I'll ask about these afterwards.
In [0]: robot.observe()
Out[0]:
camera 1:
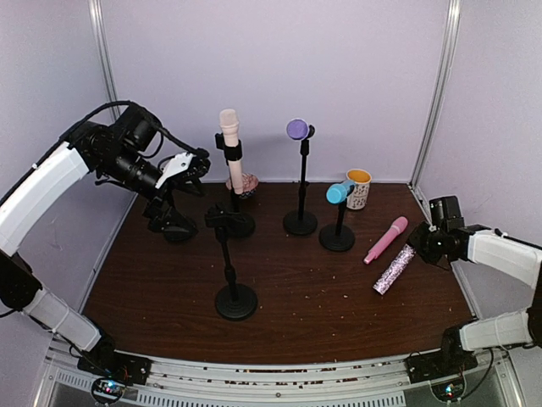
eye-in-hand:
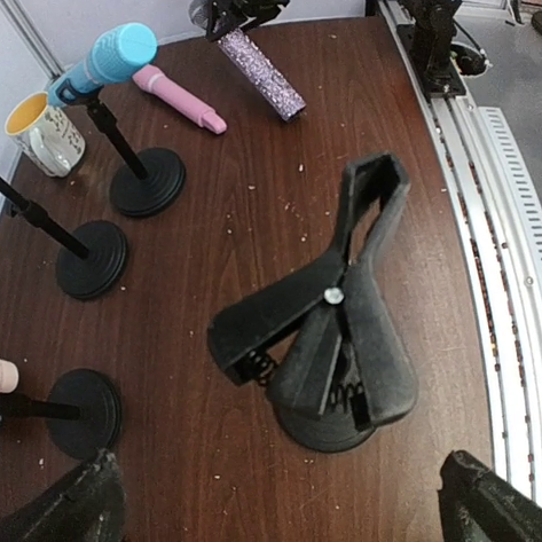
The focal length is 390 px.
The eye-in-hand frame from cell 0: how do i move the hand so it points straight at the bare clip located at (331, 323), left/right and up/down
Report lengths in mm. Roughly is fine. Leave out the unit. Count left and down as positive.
-11, -40
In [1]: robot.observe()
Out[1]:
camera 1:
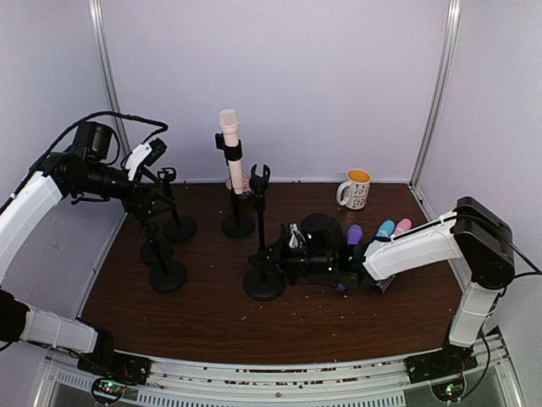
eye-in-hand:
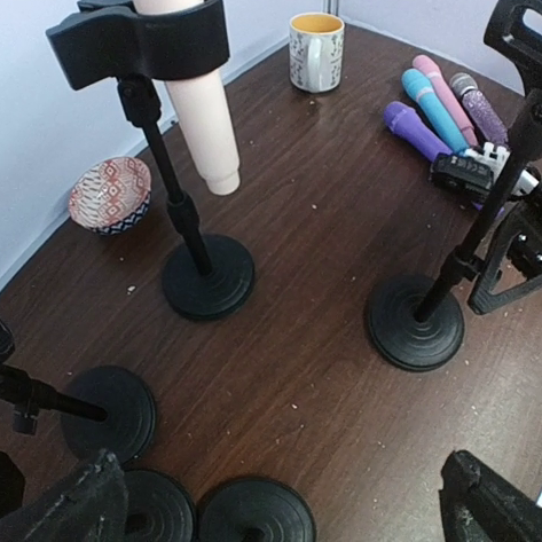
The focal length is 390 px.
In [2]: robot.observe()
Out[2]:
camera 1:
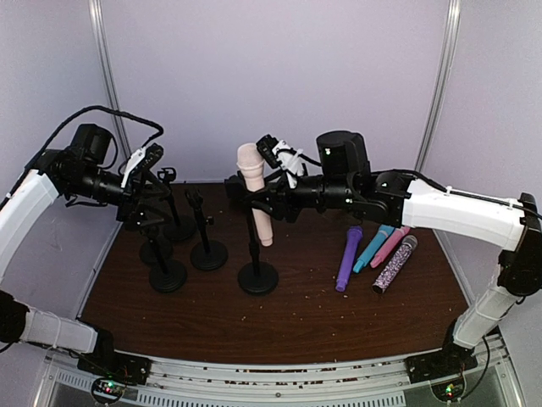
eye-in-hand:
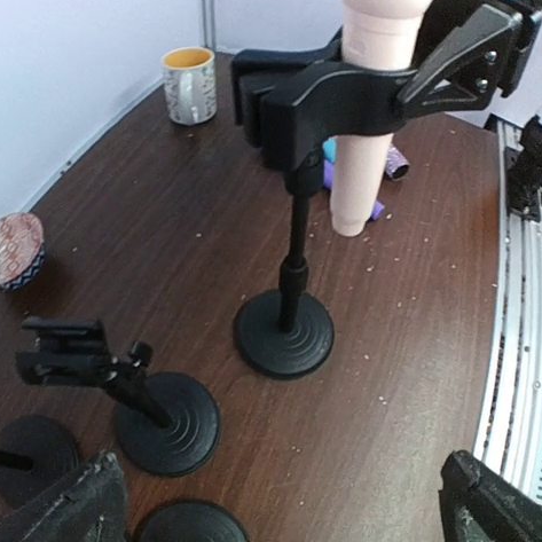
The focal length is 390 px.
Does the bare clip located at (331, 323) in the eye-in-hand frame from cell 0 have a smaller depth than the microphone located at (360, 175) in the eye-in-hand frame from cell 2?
Yes
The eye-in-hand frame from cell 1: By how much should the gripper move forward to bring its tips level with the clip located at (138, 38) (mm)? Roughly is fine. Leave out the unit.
130
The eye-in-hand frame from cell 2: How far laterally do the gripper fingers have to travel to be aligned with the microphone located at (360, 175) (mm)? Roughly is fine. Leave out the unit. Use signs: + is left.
-40
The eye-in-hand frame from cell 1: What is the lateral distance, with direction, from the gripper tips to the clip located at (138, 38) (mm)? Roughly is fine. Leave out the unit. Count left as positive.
73
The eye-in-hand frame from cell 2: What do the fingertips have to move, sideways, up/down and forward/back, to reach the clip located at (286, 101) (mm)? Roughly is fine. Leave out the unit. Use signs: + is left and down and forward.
-1, -92, 90
